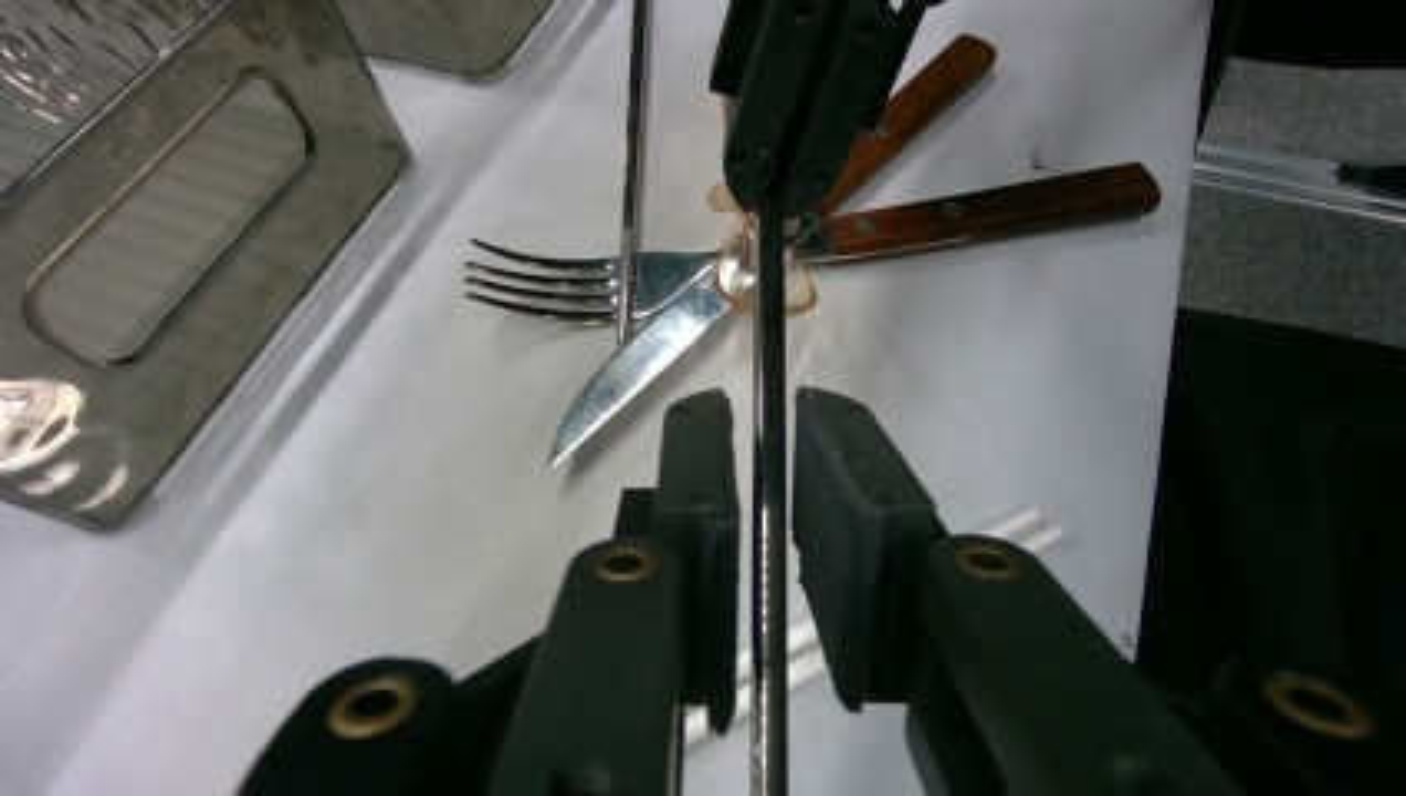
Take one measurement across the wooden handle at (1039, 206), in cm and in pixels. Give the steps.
Actual size ≈ 9.9 cm
Edge pixels: (829, 245), (1155, 185)
Size in the image = √((1155 − 829)² + (245 − 185)²) = 331 px
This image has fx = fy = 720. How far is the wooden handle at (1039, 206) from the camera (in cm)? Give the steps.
Depth = focal length × actual size / size in the image = 720 × 9.9 / 331 = 21.5 cm
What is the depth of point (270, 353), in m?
0.214
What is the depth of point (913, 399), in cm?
19.3
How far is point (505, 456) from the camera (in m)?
0.193
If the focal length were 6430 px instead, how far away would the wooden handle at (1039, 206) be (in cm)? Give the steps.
Depth = focal length × actual size / size in the image = 6430 × 9.9 / 331 = 192.3 cm
